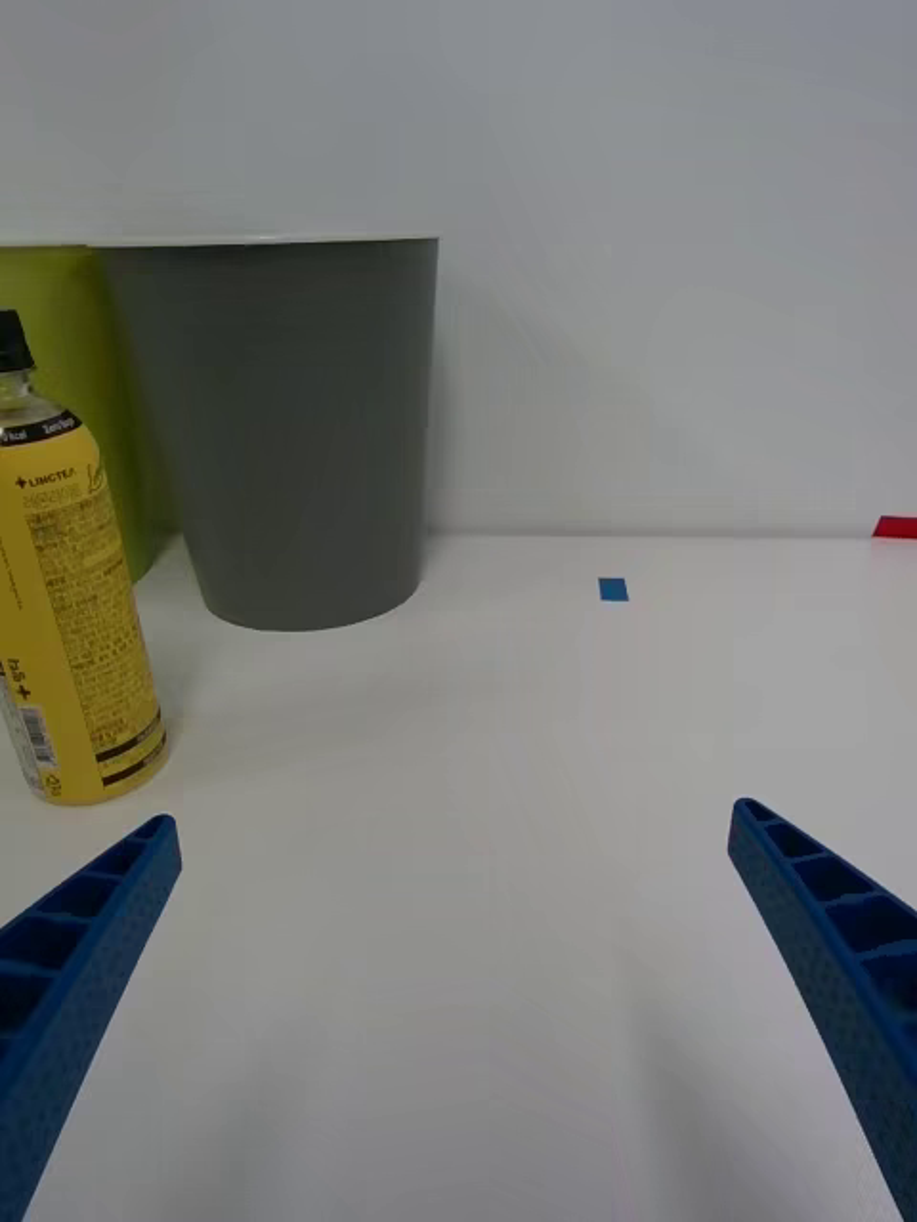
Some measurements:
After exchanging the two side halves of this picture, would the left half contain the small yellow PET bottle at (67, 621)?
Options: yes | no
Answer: no
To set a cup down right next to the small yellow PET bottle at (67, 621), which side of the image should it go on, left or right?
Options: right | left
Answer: left
